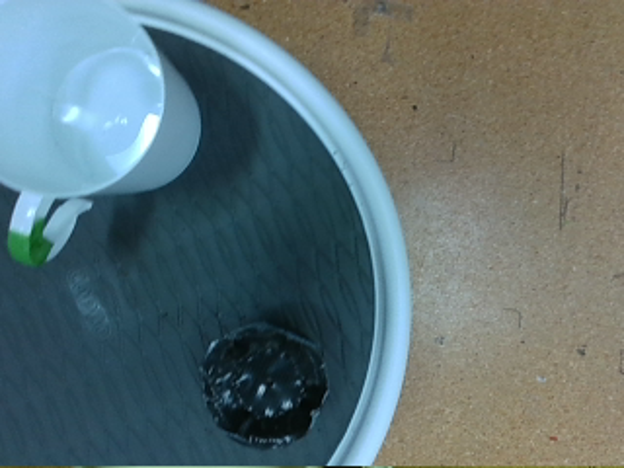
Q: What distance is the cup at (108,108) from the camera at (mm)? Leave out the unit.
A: 276
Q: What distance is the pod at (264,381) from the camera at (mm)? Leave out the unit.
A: 248
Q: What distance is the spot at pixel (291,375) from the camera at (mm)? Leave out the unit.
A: 247
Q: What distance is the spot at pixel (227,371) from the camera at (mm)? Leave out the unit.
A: 246
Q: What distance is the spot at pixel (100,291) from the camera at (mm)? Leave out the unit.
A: 286
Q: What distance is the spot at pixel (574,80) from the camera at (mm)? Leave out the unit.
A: 465
